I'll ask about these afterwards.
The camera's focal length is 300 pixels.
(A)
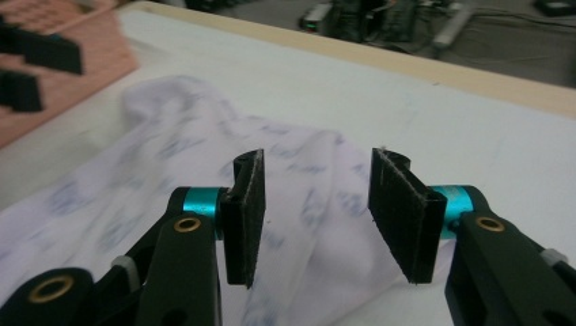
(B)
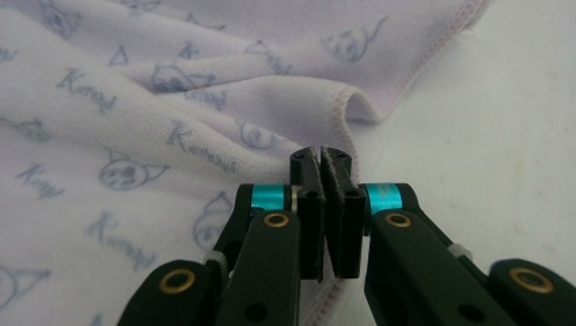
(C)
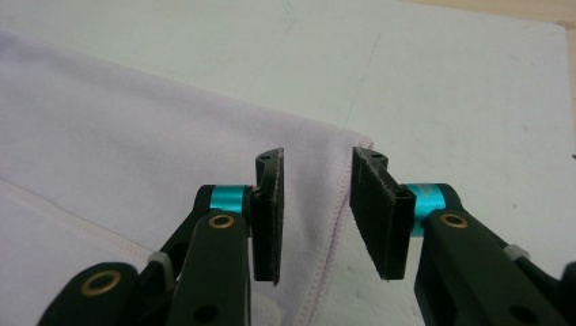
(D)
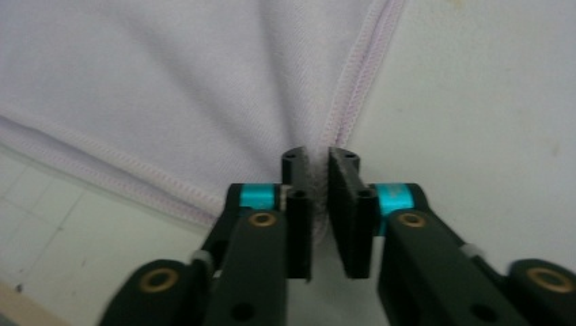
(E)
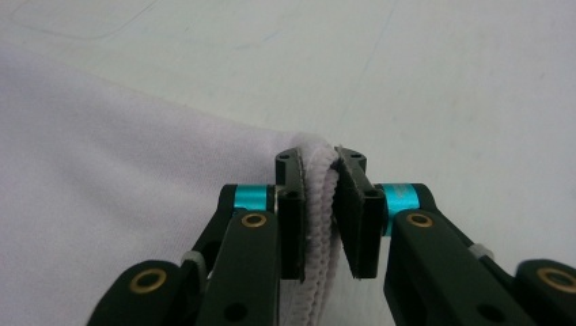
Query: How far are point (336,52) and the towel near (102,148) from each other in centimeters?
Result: about 15.5 cm
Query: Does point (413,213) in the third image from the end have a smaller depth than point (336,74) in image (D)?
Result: yes
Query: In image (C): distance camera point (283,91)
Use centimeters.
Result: about 20.1 cm
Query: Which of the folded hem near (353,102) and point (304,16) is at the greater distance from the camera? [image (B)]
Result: point (304,16)
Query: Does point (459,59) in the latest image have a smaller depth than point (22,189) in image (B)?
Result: no
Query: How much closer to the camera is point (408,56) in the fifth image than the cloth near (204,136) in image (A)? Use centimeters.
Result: 10.7 cm
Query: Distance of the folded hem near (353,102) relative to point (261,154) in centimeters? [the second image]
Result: about 4.3 cm
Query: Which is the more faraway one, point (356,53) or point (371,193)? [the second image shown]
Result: point (356,53)
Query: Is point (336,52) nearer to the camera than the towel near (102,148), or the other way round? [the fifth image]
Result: the towel near (102,148)
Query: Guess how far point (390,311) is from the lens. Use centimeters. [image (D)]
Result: about 6.7 cm
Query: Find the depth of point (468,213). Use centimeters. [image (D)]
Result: about 10.1 cm
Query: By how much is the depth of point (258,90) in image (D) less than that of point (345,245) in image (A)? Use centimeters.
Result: 6.4 cm
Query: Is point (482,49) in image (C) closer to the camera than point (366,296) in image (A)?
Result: no
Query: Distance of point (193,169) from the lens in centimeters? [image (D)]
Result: about 11.4 cm
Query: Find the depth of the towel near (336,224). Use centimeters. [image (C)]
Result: about 14.8 cm
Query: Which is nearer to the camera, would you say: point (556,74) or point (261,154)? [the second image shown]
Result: point (261,154)
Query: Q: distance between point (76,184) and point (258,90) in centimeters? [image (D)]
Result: about 9.2 cm
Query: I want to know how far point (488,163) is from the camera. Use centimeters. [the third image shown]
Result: about 16.0 cm
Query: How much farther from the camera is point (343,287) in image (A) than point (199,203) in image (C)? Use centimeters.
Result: 9.4 cm
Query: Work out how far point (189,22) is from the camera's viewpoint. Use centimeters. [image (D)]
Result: about 16.5 cm
